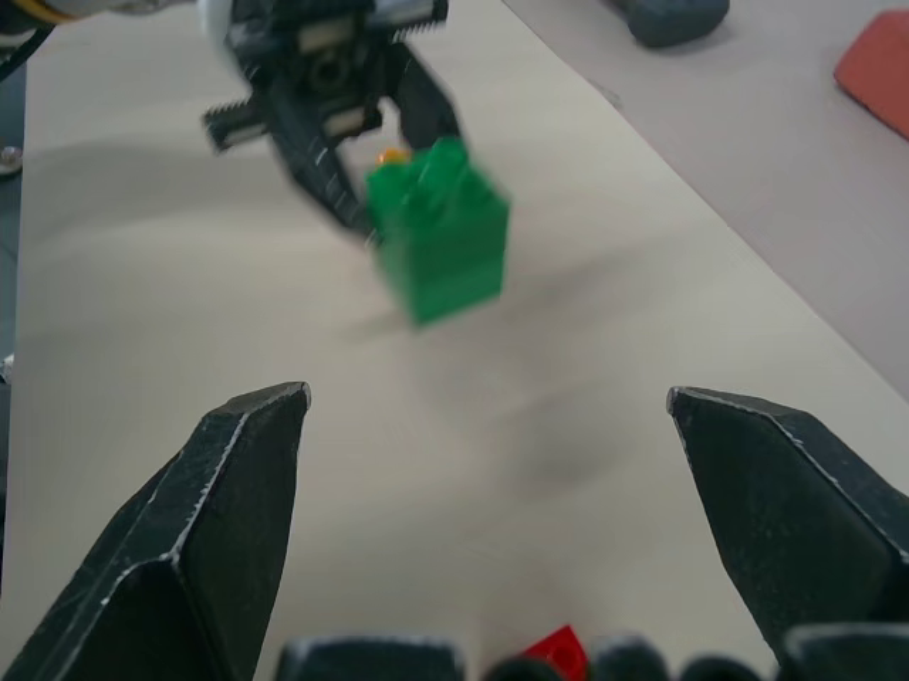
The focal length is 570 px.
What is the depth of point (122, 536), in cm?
5.9
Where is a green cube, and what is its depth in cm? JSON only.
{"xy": [441, 216], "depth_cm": 17.7}
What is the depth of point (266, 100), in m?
0.198
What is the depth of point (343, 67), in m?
0.215
